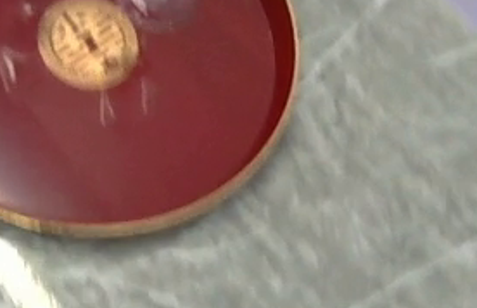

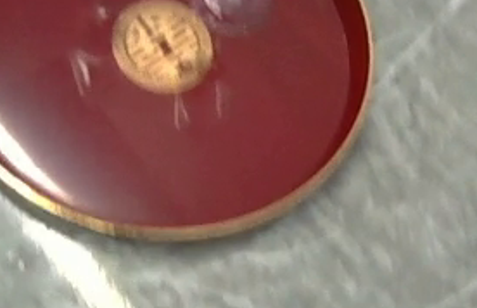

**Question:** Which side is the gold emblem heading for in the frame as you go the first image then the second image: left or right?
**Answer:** right

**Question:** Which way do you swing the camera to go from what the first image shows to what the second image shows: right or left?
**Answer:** left

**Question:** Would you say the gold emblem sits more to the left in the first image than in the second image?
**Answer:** yes

